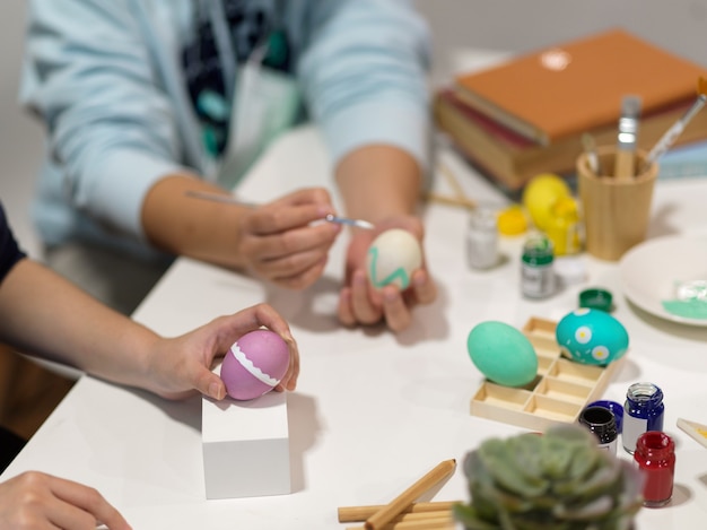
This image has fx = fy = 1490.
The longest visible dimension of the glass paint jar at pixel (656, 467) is 5.1 cm.
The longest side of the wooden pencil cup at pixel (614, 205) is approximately 10.0 cm.
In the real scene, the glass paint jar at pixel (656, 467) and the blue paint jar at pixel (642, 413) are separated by 5.9 cm, point to point.
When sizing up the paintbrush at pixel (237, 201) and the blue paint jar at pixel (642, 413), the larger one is the paintbrush.
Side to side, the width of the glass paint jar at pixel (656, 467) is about 2.5 cm.
